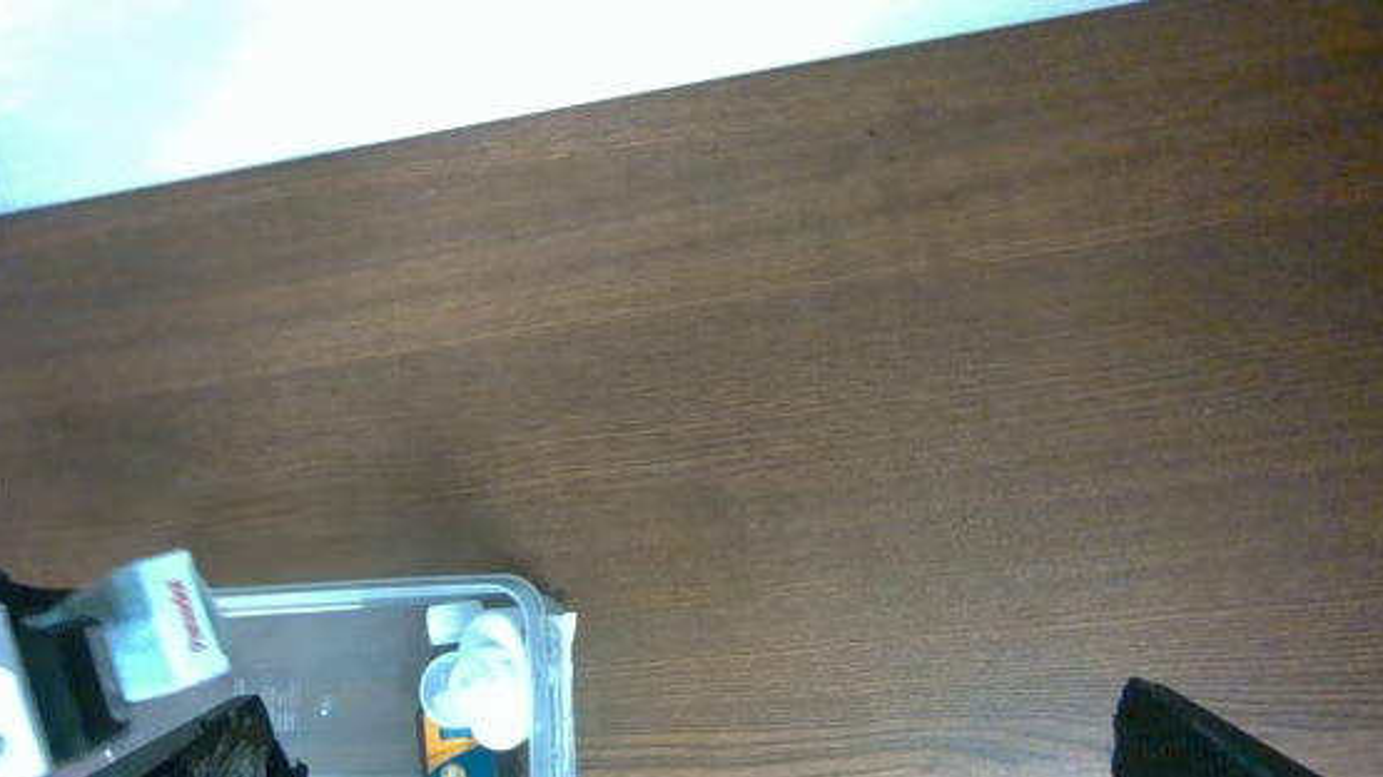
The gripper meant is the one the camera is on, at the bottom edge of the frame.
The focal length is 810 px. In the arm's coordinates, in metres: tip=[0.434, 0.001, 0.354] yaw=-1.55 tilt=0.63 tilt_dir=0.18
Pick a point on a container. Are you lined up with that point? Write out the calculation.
Container: at (330, 648)
Going straight down, the gripper lands at: (744, 633)
Gap right in the image ≈ -0.246 m
Gap up in the image ≈ -0.012 m
Image right, in the arm's axes = (cos(yaw), sin(yaw)) = (cos(-1.55), sin(-1.55)) = (0.021, -1.000)
Image up, in the arm's axes = (-sin(yaw), cos(yaw)) = (1.000, 0.021)
Move = gap right * image right + gap up * image up = -0.246 * (0.021, -1.000) + (-0.012) * (1.000, 0.021) = (-0.017, 0.246) m
Goal = tip + move = (0.434, 0.001) + (-0.017, 0.246) = (0.417, 0.247) m
Length of the move = sqrt((-0.017)^2 + 0.246^2) = 0.247 m
Lined up (within 0.02 m)? 0.247 >= 0.02, so no
